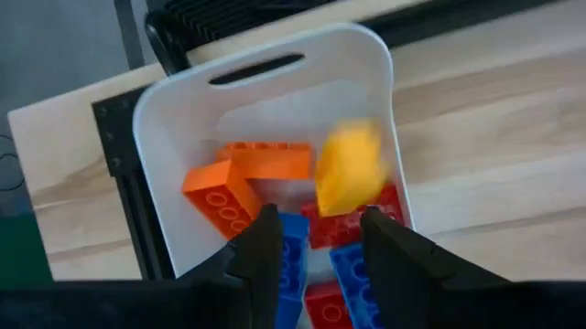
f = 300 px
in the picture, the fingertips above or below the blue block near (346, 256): above
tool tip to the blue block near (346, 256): 3 in
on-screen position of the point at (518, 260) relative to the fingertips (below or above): below
